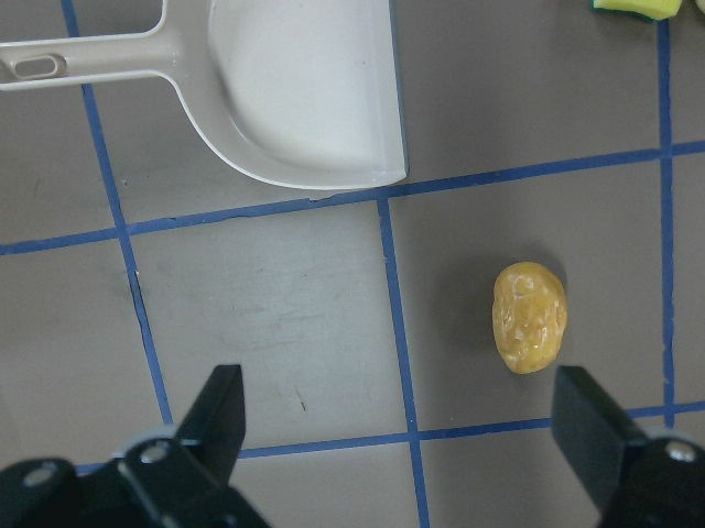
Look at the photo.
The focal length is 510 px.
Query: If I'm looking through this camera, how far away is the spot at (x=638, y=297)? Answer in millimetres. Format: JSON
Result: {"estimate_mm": 451}
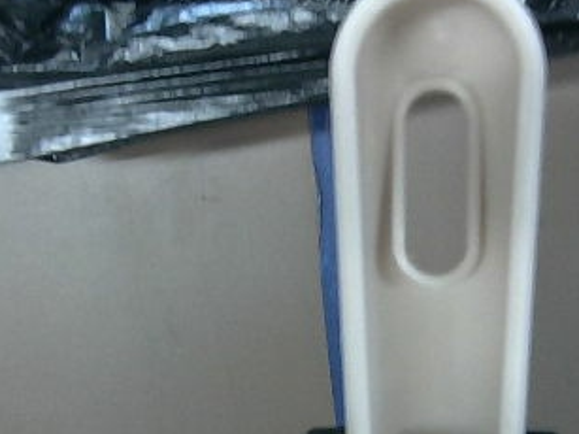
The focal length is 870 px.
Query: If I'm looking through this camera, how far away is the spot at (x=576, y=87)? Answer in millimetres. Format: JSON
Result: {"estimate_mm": 384}
